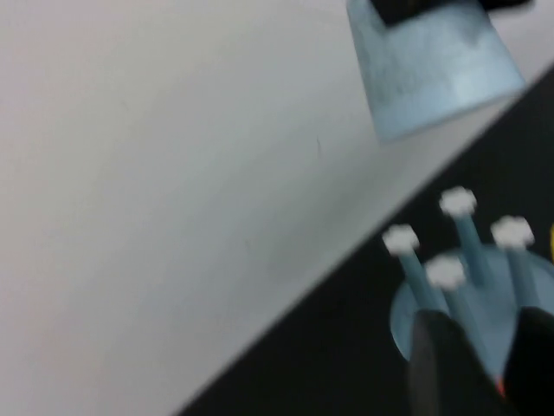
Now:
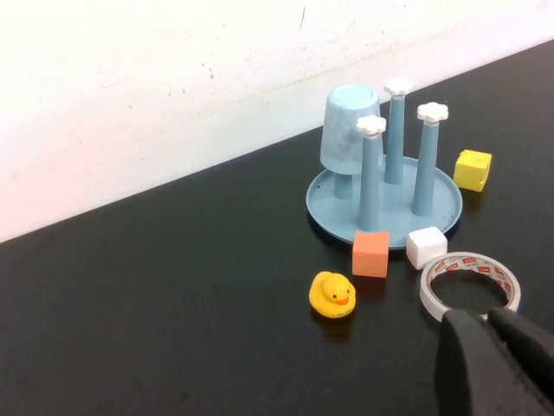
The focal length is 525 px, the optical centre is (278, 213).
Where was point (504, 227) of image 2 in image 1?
out of view
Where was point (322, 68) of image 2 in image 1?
[356, 183]
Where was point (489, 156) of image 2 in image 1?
out of view
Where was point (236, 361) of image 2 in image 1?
out of view
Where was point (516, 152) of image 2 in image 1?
out of view
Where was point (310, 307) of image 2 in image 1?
out of view
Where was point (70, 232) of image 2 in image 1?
out of view
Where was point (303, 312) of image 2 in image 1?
out of view
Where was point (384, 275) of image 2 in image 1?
out of view
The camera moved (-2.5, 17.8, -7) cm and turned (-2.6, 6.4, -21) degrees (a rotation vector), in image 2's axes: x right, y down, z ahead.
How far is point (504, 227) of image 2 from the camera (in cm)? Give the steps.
In image 1: out of view, so can't triangulate
Depth ≈ 63.5 cm
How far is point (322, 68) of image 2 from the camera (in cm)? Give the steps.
In image 1: (356, 183)
Lens distortion: small
With the camera's turn undone = (356, 183) rotated by (2.6, -6.4, 21) degrees = (308, 179)
Disparity in y = 179 - 68 = 111 px
Pixels from centre = 179 - 213 = -34 px
Depth = (focal length · move down - pixels from centre · move ahead) / disparity = (525 · 17.8 - (-34) · (-7)) / 111 = (9345 - 238) / 111 = 9107 / 111 = 82.0 cm
